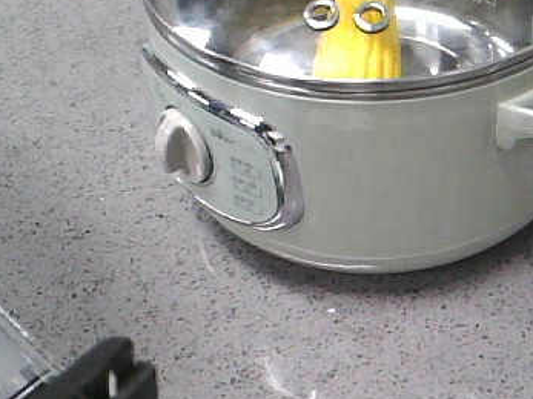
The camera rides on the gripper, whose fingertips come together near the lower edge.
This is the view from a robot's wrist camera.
TCP to the pot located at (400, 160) along tool axis = 21.8 cm
the corn located at (349, 52) lateral offset from the gripper axis = left 1.0 cm
L/R offset from the gripper to the pot = right 1.3 cm
forward distance from the gripper tips along the gripper's axis to the corn located at (349, 52) = 26.5 cm
